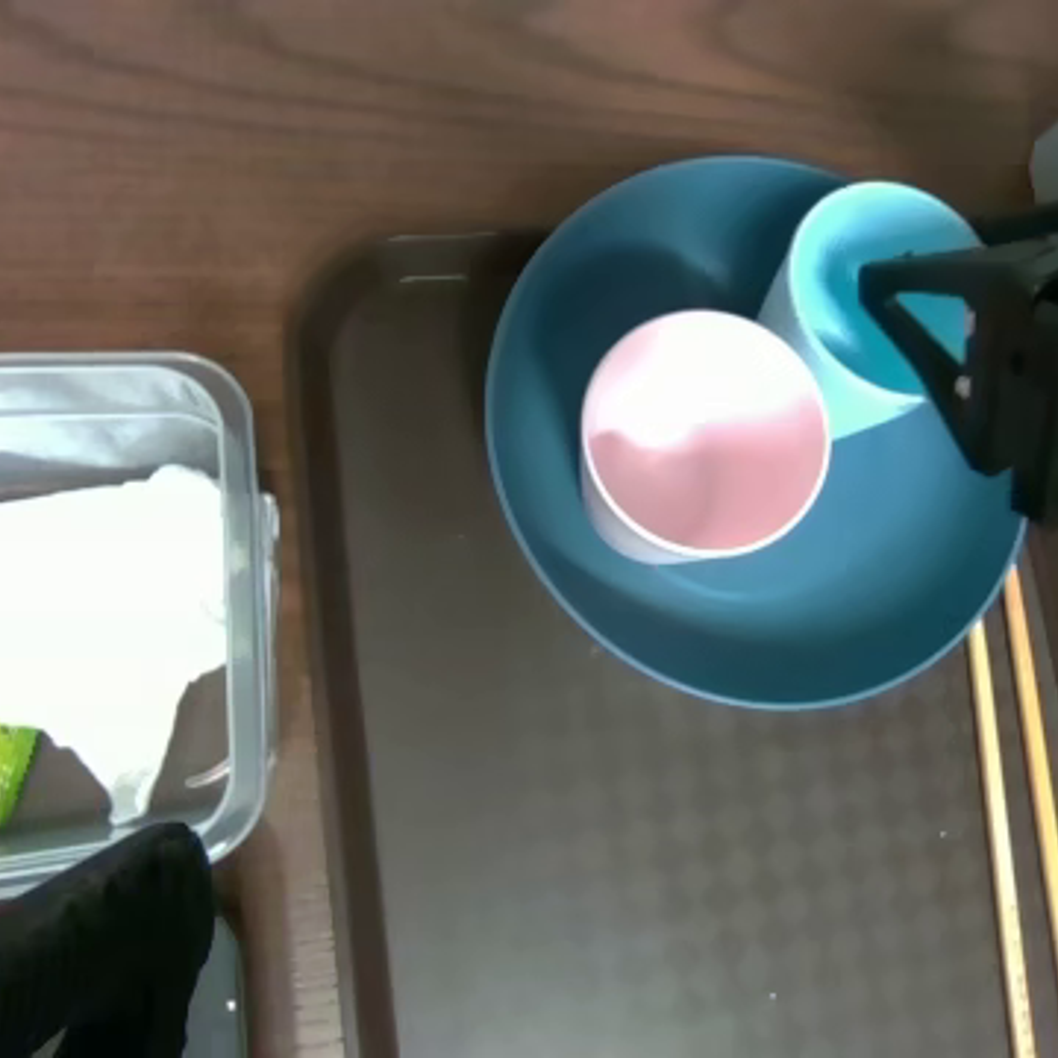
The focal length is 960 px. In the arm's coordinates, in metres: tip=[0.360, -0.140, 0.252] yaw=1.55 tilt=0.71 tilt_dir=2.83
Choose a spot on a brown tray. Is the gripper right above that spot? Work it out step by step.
Brown tray: pixel (653, 871)
Going straight down, the gripper lands at: (487, 778)
Offset right in the picture ~ 0.061 m
Offset up in the picture ~ -0.033 m
Picture right, in the arm's axes = (cos(yaw), sin(yaw)) = (cos(1.55), sin(1.55)) = (0.021, 1.000)
Picture up, in the arm's axes = (-sin(yaw), cos(yaw)) = (-1.000, 0.021)
Move = offset right * picture right + offset up * picture up = 0.061 * (0.021, 1.000) + (-0.033) * (-1.000, 0.021) = (0.034, 0.060) m
New position = tip + move = (0.360, -0.140) + (0.034, 0.060) = (0.394, -0.080) m
Length of the move = sqrt(0.034**2 + 0.060**2) = 0.069 m
Lined up (within 0.02 m)? 0.069 >= 0.02, so no
